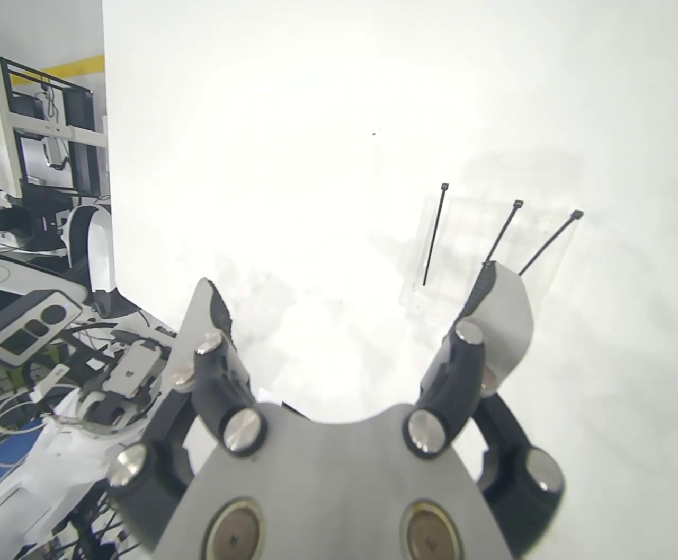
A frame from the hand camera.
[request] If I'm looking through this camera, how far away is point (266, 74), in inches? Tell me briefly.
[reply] Approximately 10.7 inches.
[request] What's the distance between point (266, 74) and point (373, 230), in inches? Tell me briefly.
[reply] Just about 8.6 inches.
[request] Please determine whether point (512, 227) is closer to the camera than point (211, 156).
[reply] Yes.
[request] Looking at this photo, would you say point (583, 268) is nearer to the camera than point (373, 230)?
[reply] Yes.
